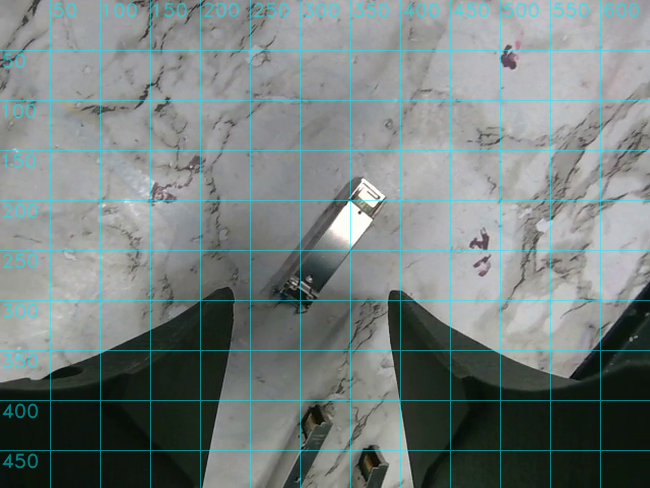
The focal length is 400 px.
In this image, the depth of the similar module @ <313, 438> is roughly 16 cm.
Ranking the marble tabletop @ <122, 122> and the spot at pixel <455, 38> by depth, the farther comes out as the spot at pixel <455, 38>.
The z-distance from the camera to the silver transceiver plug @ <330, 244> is 16 cm.
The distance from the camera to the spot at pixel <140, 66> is 14 cm.
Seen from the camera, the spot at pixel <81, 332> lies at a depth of 15 cm.
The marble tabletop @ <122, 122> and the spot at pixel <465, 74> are 14 cm apart.
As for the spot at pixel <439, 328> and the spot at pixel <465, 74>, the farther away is the spot at pixel <465, 74>.
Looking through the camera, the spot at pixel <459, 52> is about 16 cm away.
